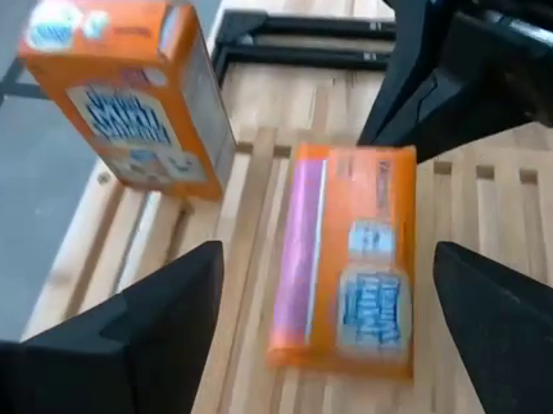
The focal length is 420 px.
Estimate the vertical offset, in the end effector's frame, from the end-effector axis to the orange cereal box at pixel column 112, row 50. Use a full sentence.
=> For the arm to point straight at the orange cereal box at pixel column 112, row 50, its up/down shift in the gripper frame is 0.051 metres up.
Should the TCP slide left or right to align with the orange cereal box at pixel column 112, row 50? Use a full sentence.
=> To grasp the orange cereal box at pixel column 112, row 50, the jaws have to slide left.
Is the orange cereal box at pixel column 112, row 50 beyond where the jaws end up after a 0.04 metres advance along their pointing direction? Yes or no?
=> yes
